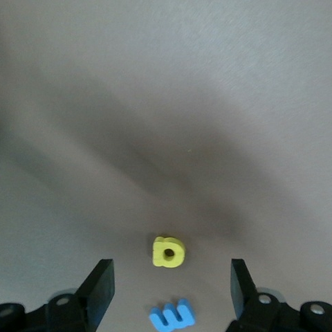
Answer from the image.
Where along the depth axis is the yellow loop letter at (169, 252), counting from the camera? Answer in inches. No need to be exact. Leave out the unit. 9
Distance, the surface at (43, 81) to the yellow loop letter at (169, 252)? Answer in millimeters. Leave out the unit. 159
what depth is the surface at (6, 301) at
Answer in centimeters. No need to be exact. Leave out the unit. 26
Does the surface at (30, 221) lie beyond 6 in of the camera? yes
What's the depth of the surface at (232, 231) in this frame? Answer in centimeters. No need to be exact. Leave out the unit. 21
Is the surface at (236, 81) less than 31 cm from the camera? yes
